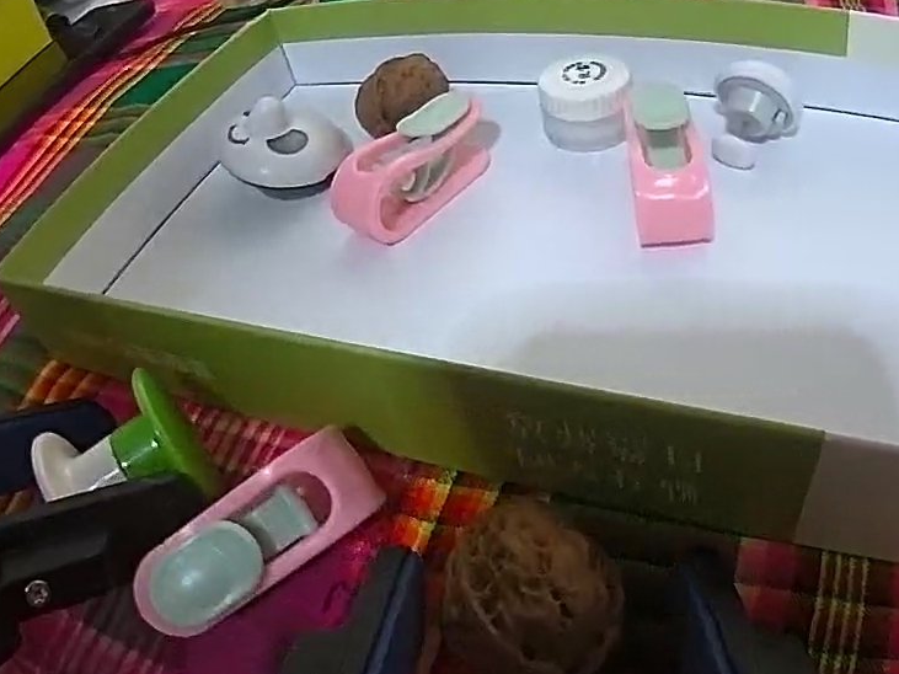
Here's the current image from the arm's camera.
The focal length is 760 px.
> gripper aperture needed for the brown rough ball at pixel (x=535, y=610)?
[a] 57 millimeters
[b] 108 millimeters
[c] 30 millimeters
c
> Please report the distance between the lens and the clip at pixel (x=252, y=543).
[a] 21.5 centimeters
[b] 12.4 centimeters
b
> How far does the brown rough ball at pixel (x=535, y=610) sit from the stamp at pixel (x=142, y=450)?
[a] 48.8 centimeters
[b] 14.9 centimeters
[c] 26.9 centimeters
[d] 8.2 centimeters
d
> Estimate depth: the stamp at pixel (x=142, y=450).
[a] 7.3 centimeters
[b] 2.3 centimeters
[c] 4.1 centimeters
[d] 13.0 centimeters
d
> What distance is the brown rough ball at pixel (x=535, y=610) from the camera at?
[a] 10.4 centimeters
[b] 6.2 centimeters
a
